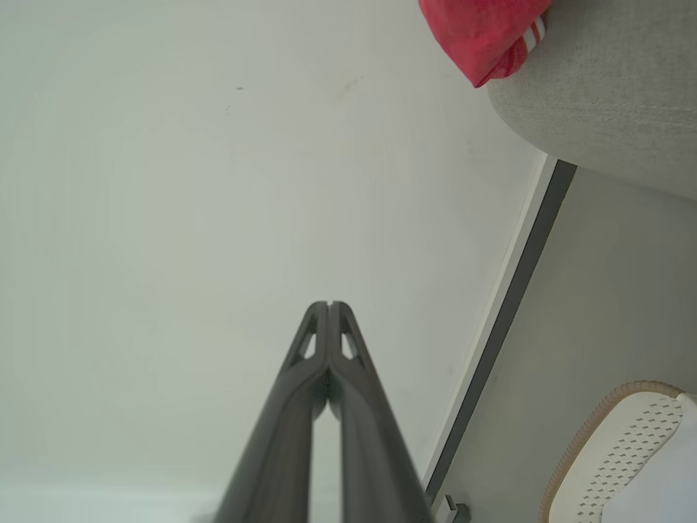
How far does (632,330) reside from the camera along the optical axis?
524 millimetres

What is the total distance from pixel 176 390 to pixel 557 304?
83.1 centimetres

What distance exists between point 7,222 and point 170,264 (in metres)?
0.278

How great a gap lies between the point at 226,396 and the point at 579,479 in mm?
696

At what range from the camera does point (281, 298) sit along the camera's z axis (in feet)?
2.345

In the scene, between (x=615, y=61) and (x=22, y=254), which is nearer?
(x=615, y=61)

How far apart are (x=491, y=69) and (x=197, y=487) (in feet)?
3.758

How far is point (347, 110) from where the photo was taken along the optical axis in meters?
0.585

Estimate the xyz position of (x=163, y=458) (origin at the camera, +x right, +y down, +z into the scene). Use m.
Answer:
(-0.486, 0.517, 0.865)

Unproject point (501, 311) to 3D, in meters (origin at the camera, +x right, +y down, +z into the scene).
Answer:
(0.330, 0.108, 0.775)

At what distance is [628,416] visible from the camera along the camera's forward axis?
39.1cm

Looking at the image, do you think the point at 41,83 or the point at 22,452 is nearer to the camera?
the point at 41,83

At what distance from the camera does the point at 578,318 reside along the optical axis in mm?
627

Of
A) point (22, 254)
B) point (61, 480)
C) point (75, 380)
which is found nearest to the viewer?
point (22, 254)

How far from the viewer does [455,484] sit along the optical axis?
0.954 meters

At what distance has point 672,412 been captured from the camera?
38.7cm

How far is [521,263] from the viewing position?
728mm

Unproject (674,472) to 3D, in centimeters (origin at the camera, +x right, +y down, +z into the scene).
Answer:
(38.0, 24.4, 38.6)

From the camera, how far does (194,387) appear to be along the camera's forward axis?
0.783 m

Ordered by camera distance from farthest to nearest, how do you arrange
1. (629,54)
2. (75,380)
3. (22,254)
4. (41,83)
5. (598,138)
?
(75,380) → (22,254) → (41,83) → (598,138) → (629,54)

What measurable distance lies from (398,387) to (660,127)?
0.762 metres

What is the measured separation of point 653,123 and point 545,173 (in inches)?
19.91

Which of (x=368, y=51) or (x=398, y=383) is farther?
(x=398, y=383)
